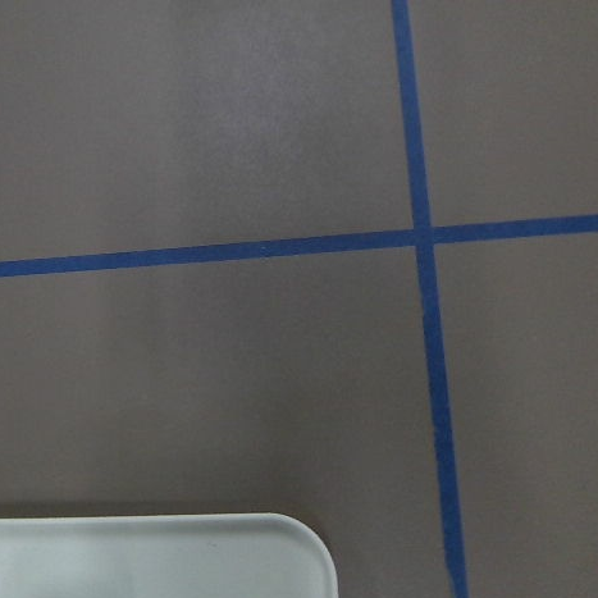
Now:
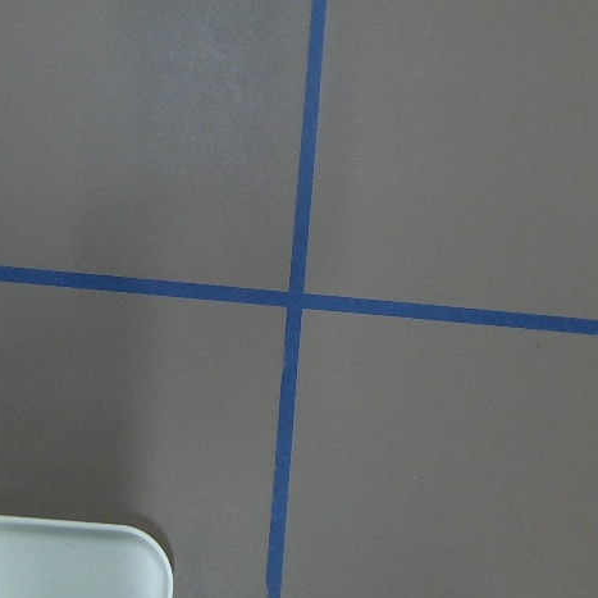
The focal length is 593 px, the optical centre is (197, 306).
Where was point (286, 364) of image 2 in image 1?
[425, 309]
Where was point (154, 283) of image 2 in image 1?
[261, 244]
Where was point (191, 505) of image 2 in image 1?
[342, 483]
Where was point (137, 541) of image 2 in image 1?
[287, 530]
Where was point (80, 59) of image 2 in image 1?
[151, 35]
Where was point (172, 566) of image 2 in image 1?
[333, 556]
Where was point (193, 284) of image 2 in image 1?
[305, 238]
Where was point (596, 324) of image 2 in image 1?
out of view
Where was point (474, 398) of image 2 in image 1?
out of view
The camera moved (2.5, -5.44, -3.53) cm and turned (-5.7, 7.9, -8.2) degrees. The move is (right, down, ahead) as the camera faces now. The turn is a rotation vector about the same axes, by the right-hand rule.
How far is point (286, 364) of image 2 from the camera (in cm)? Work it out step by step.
Same point in image 1: (425, 309)
Lens distortion: small
With the camera's turn undone = (425, 309) rotated by (5.7, -7.9, 8.2) degrees = (337, 277)
Parallax in y = 277 - 364 = -87 px
Pixels from centre = 277 - 306 = -29 px
Depth = (focal length × move down - pixels from centre × move ahead) / parallax = (593 × (-5.44) - (-29) × (-3.53)) / (-87) = (-3225.92 - 102.37) / (-87) = -3328.29 / (-87) = 38.3 cm
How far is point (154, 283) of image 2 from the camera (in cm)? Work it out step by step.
Same point in image 1: (261, 244)
Lens distortion: small
With the camera's turn undone = (261, 244) rotated by (5.7, -7.9, 8.2) degrees = (192, 188)
Parallax in y = 188 - 283 = -95 px
Pixels from centre = 188 - 306 = -118 px
Depth = (focal length × move down - pixels from centre × move ahead) / parallax = (593 × (-5.44) - (-118) × (-3.53)) / (-95) = (-3225.92 - 416.54) / (-95) = -3642.46 / (-95) = 38.3 cm
